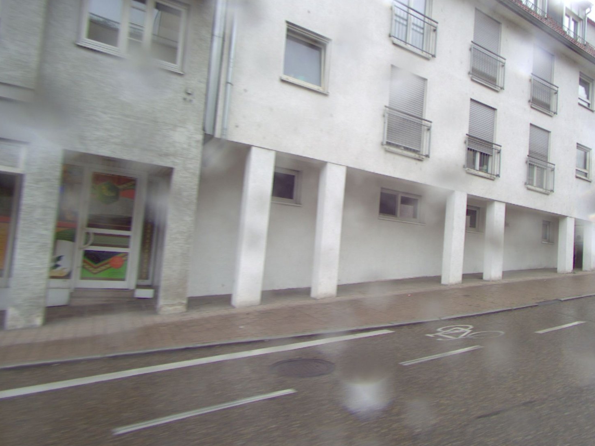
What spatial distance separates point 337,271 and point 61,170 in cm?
692

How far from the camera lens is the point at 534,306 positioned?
8124 millimetres

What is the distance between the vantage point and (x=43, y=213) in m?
6.95

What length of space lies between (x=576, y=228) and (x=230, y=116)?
17.2 meters

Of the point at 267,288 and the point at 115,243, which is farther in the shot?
the point at 267,288

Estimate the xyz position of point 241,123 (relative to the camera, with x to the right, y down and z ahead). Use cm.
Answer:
(-113, -195, 837)

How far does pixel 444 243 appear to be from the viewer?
11352 mm

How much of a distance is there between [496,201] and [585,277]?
3.87 m

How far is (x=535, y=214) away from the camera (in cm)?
1588

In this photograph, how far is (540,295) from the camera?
9212 mm

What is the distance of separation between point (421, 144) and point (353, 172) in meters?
2.06

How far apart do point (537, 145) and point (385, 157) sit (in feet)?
23.8

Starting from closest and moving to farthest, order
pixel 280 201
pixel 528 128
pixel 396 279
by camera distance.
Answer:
pixel 280 201 → pixel 396 279 → pixel 528 128

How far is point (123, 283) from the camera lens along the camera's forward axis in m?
9.30

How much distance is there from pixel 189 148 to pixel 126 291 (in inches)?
140

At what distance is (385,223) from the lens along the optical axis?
12.2 meters

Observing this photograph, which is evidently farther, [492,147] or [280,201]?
[492,147]

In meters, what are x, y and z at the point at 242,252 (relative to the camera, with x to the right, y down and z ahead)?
(-1.10, 0.59, 8.40)

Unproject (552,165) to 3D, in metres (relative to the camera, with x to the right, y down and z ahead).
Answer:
(9.35, -2.02, 13.81)

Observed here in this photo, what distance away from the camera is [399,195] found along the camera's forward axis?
14.7 metres

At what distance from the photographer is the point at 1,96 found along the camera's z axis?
6.58 m

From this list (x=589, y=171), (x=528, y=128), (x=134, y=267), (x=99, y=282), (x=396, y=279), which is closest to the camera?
(x=99, y=282)

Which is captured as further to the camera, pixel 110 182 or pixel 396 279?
pixel 396 279
